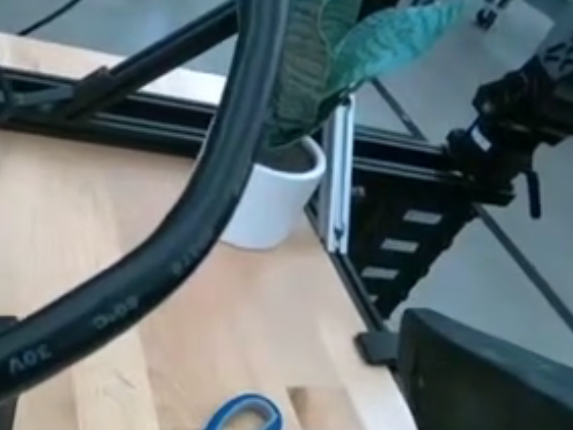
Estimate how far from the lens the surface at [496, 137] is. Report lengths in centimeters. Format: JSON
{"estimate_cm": 74.8}
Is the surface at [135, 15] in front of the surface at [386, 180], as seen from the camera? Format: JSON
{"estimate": false}
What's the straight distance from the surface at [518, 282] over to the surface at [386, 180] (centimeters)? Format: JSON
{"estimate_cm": 188.4}
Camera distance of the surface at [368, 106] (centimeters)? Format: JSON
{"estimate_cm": 324.7}
